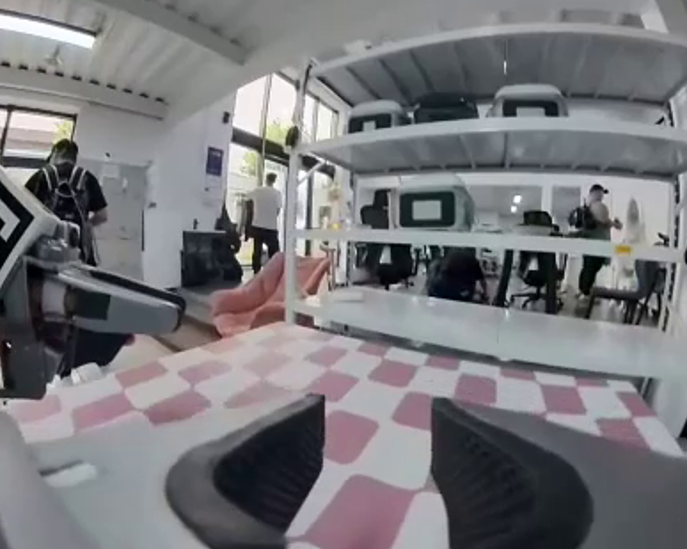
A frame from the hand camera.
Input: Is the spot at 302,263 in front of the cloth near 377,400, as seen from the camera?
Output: No.
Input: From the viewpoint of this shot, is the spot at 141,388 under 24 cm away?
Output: No.
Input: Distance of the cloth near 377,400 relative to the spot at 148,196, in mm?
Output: Close to 4064 mm.
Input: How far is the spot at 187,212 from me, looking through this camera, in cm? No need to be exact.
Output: I'd estimate 388 cm.
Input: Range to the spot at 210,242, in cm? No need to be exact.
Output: It's 400 cm away.
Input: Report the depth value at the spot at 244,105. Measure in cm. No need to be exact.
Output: 447 cm.
